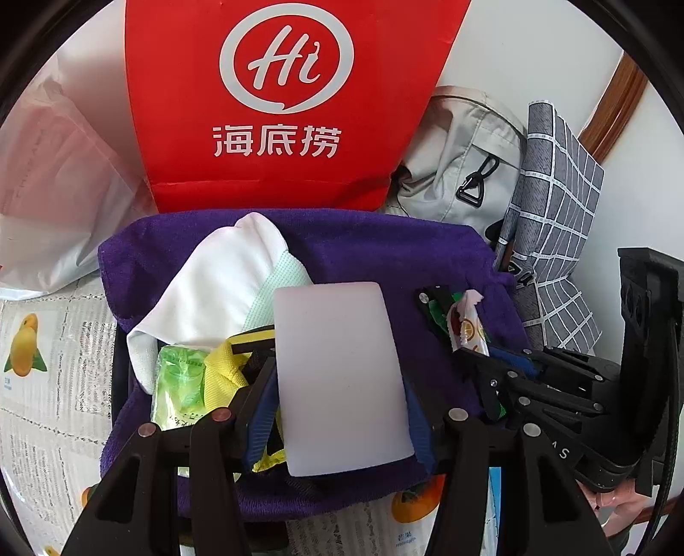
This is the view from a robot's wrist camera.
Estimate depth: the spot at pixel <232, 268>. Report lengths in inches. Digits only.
6.1
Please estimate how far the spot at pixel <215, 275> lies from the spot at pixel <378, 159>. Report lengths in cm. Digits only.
15.9
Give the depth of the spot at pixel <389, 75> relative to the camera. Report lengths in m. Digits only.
0.133
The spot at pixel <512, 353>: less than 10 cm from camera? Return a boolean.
false
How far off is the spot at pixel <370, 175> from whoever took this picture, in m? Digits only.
0.215
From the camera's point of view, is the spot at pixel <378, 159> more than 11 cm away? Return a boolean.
true
